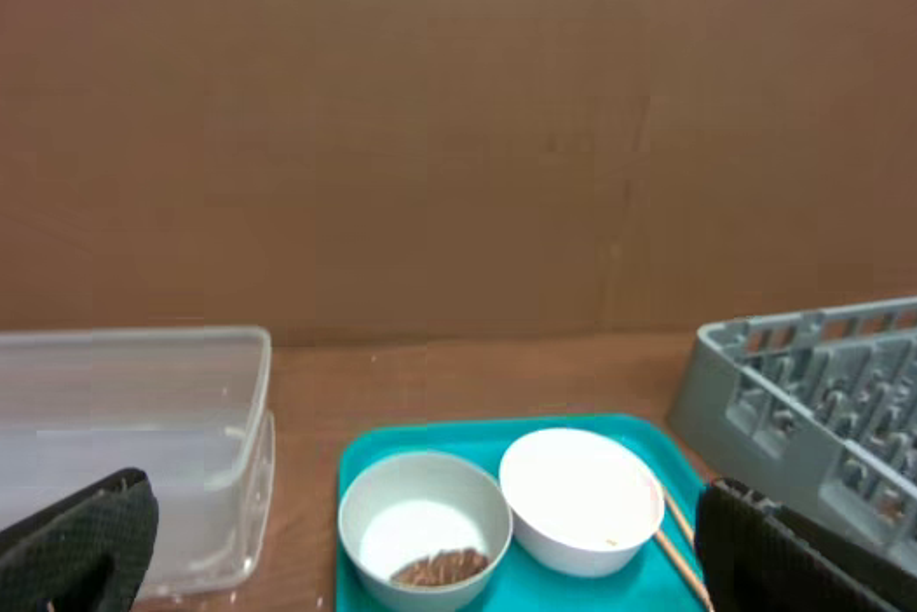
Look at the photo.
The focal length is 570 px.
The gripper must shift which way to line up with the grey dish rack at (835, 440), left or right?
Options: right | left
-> right
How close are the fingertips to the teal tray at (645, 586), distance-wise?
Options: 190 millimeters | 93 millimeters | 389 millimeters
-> 389 millimeters
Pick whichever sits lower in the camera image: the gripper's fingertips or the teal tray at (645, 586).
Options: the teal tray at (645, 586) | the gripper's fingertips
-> the teal tray at (645, 586)
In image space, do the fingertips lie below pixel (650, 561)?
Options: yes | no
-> no
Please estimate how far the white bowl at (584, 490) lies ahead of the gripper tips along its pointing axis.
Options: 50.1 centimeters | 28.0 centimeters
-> 28.0 centimeters
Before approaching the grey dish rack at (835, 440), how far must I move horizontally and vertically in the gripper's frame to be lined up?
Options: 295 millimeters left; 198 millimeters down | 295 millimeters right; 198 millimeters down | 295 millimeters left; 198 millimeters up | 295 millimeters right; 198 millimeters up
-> 295 millimeters right; 198 millimeters down
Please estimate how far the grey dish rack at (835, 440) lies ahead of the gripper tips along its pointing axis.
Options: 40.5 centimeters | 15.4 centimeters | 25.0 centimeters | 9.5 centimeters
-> 25.0 centimeters
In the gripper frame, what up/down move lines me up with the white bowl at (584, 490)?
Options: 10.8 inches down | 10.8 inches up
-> 10.8 inches down
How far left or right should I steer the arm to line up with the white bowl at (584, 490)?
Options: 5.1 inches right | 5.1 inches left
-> 5.1 inches right
